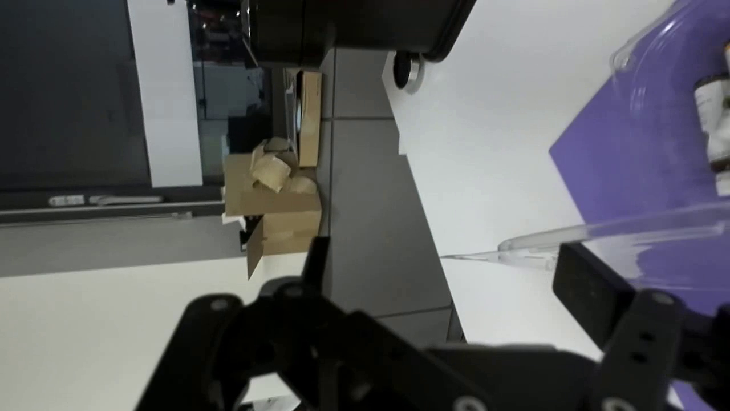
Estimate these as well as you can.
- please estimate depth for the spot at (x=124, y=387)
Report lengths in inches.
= 70.6
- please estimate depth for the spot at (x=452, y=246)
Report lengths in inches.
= 27.3
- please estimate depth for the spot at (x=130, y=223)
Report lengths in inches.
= 72.7
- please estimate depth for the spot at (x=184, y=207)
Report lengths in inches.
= 75.1
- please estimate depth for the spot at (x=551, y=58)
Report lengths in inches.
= 17.7
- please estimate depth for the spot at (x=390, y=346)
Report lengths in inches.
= 3.4
